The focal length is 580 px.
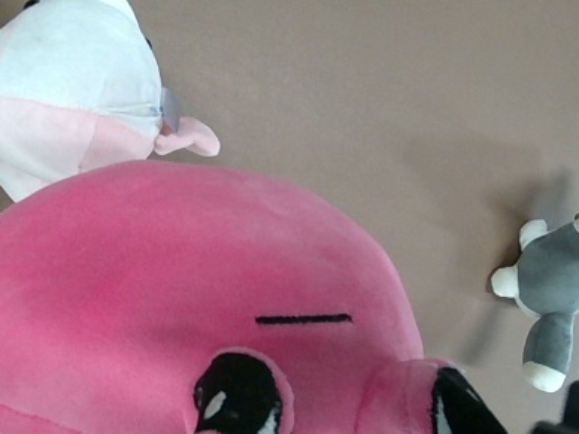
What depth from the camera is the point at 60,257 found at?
18.0cm

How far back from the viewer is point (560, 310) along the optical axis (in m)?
0.712

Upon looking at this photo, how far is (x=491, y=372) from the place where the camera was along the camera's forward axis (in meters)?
0.795

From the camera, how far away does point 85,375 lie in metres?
0.166

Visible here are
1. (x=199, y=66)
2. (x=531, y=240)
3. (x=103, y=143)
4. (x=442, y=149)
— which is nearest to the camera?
(x=103, y=143)

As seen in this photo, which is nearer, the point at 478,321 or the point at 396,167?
the point at 396,167

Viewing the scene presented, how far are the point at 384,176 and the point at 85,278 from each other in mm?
471

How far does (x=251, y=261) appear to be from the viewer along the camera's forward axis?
0.591 ft

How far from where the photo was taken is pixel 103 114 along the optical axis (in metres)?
0.297

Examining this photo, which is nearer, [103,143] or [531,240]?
[103,143]

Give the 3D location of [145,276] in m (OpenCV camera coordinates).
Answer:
(-0.044, 0.018, 0.176)

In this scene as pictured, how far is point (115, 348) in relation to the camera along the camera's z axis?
0.168 metres

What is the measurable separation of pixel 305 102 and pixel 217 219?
1.243 feet

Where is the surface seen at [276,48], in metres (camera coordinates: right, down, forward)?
(-0.011, -0.147, 0.521)

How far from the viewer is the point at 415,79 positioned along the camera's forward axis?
60.5 centimetres

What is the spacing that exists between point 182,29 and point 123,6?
16.3cm

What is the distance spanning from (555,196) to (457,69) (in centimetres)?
25.3

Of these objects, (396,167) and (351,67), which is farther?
(396,167)

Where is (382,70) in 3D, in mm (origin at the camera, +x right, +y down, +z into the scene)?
(91, -142, 583)

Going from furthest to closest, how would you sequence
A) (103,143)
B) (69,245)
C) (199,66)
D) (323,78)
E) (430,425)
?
1. (323,78)
2. (199,66)
3. (103,143)
4. (69,245)
5. (430,425)

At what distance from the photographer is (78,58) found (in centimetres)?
29.0

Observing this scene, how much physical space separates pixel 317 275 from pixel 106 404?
75mm

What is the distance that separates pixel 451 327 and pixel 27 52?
0.595m
